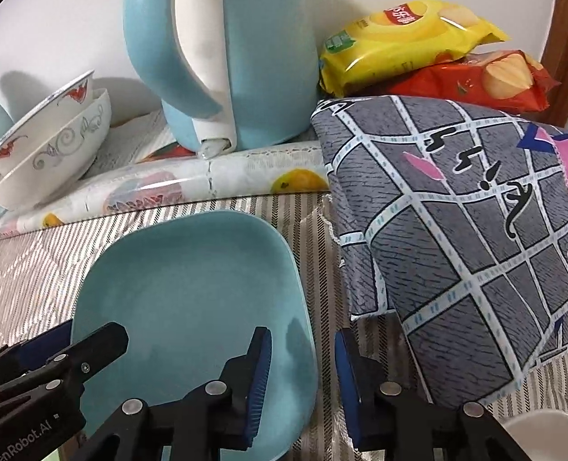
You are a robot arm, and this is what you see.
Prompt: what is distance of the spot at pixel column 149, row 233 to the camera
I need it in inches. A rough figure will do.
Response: 6

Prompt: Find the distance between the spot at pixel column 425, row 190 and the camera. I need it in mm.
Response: 114

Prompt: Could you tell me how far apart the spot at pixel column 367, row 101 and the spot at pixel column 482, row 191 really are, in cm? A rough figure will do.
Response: 9

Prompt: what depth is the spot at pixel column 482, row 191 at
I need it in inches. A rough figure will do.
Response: 5

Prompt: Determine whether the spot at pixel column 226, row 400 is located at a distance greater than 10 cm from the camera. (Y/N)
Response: N

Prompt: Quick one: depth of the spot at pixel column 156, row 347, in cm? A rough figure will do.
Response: 14

